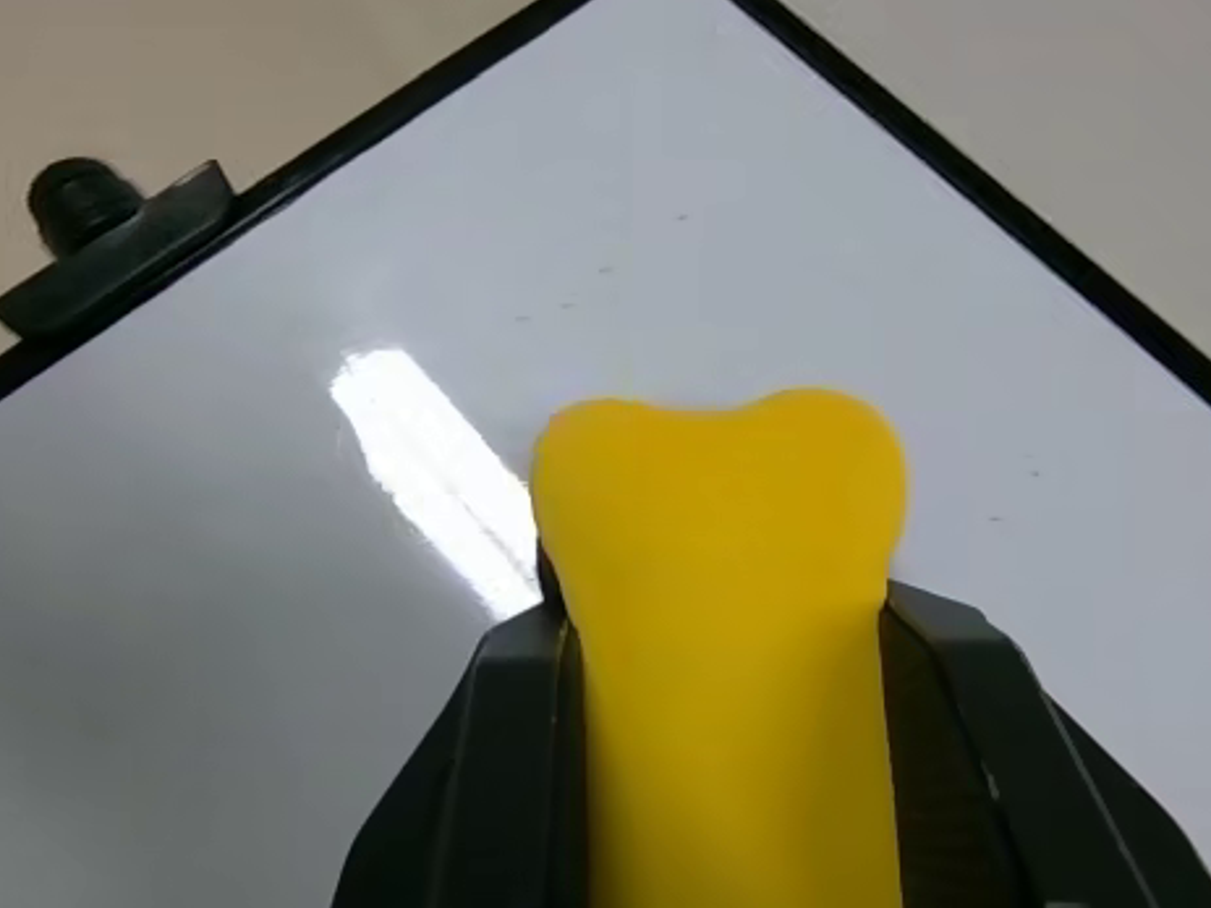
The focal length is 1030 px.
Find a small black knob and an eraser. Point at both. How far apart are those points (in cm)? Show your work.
Small black knob: at (87, 202), depth: about 12.2 cm
Eraser: at (736, 775), depth: about 8.7 cm
Difference across the image: about 9.5 cm
Depth difference = 12.2 - 8.7 = 3.5 cm
Straight-line distance = sqrt(difference across the image^2 + depth difference^2) = sqrt(9.5^2 + 3.5^2) = 10.1 cm
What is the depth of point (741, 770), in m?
0.087
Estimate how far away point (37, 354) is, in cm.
11.8
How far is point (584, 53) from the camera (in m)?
0.132
